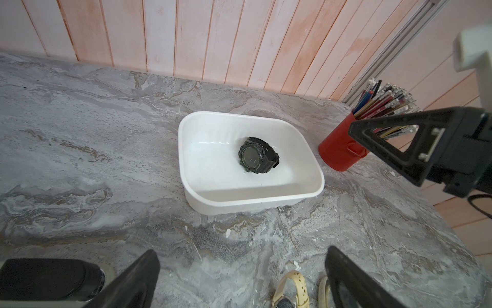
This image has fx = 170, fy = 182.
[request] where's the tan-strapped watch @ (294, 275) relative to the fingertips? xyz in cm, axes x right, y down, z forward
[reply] (5.9, 7.1, 9.5)
